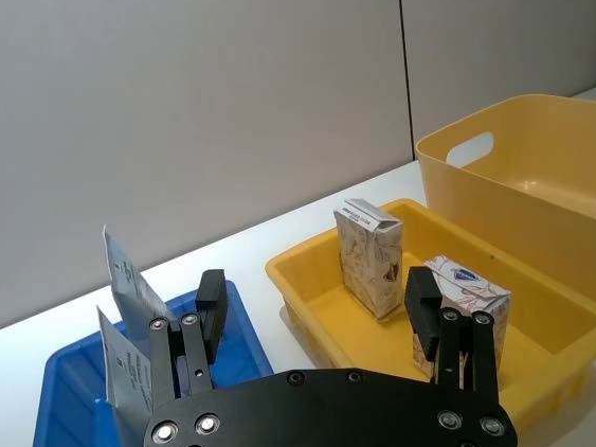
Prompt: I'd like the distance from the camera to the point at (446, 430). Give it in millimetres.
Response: 108 millimetres

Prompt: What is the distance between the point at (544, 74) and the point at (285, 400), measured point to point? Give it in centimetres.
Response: 83 centimetres

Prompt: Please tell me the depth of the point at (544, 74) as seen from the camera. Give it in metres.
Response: 0.74 metres

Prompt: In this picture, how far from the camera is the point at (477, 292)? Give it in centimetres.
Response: 29 centimetres

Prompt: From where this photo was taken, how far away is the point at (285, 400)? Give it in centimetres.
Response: 12 centimetres

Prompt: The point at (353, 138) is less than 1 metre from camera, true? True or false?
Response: true

